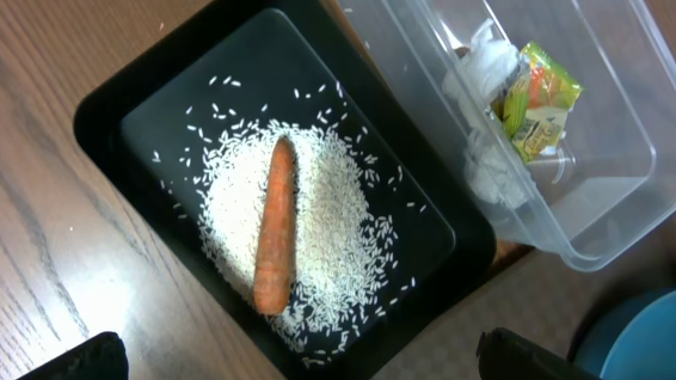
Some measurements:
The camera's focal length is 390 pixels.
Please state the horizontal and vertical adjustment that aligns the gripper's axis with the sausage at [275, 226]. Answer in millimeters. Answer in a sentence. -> In the gripper's own frame, pointing the fingers straight at the sausage at [275, 226] calls for a shift of 18mm to the left and 60mm down.
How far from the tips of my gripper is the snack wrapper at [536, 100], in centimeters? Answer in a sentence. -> The snack wrapper at [536, 100] is located 27.3cm from the end effector's fingertips.
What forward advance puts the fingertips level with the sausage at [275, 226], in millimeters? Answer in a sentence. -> Only counting the approach direction, the sausage at [275, 226] is forward of the fingertip plane by 179mm.
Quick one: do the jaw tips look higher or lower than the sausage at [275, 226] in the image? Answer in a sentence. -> The jaw tips are lower in the image.
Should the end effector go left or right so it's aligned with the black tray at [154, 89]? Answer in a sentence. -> Relative to my fingers, the black tray at [154, 89] is on my left.
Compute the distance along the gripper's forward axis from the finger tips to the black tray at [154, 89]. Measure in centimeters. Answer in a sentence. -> Measured along the approach axis, the fingertips are short of the black tray at [154, 89] by 22.5cm.
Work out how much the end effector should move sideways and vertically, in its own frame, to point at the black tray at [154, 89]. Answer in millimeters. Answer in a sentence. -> In the gripper's frame, pointing the fingers straight at the black tray at [154, 89] calls for a shift of 107mm to the left and 30mm up.
